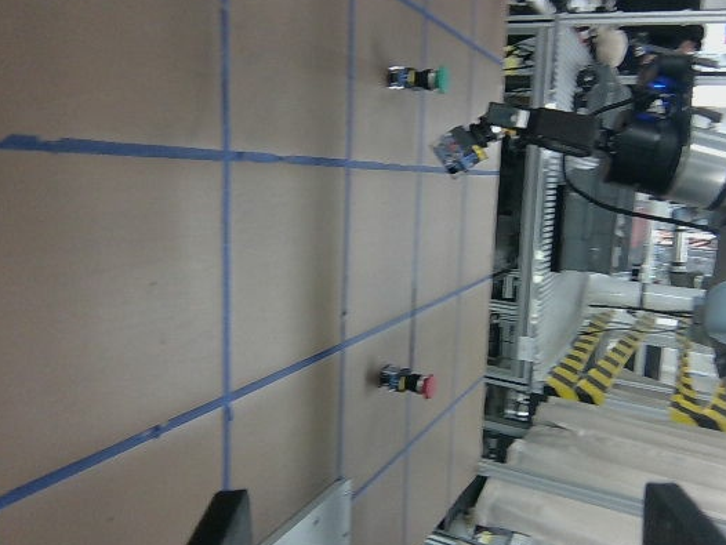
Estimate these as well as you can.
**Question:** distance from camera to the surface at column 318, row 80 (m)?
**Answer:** Measured from the camera, the surface at column 318, row 80 is 0.593 metres away.

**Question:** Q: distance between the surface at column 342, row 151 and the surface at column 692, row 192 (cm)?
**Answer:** The distance from the surface at column 342, row 151 to the surface at column 692, row 192 is 33.2 centimetres.

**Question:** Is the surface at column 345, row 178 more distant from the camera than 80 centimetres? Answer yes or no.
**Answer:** no

